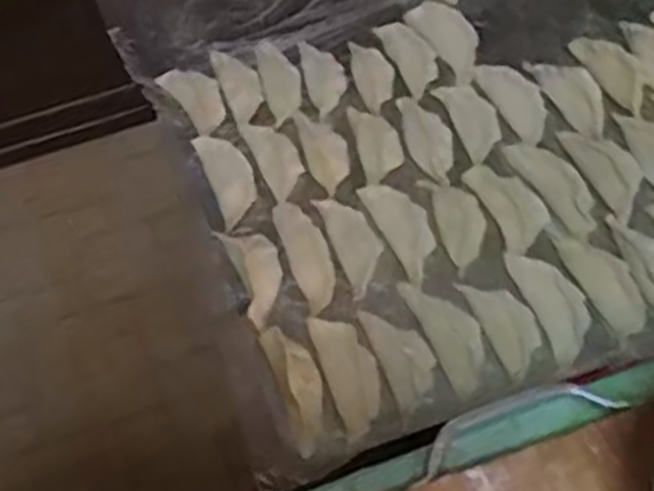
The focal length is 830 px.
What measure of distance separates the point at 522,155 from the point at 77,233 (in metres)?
0.717

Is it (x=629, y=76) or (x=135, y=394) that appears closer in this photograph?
(x=629, y=76)

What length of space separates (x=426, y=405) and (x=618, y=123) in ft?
0.771

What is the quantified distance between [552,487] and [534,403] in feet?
0.153

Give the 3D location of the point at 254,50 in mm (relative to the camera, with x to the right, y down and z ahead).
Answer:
(-56, -150, 631)

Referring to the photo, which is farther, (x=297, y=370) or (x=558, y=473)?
(x=297, y=370)

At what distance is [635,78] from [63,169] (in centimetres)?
82.6

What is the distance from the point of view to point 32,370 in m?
0.992

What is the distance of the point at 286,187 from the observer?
21.96 inches

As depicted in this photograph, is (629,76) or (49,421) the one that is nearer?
(629,76)

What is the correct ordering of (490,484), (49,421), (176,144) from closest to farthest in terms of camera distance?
(490,484) < (49,421) < (176,144)

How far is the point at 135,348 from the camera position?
3.332 ft

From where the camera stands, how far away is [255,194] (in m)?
0.559

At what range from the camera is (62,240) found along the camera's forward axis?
110.9 cm

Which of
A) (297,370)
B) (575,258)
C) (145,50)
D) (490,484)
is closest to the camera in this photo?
(490,484)

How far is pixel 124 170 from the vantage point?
1.165 meters

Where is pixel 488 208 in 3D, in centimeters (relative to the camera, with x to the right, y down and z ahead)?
(10.3, -2.5, 55.7)

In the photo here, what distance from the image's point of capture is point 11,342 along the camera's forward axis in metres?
1.006

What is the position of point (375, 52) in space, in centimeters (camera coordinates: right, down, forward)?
(3.5, -14.4, 61.7)

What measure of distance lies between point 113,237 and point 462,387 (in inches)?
28.34

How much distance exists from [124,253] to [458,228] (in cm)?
66.1

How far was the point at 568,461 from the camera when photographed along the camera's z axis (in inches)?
17.53

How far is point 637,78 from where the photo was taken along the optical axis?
1.946 feet
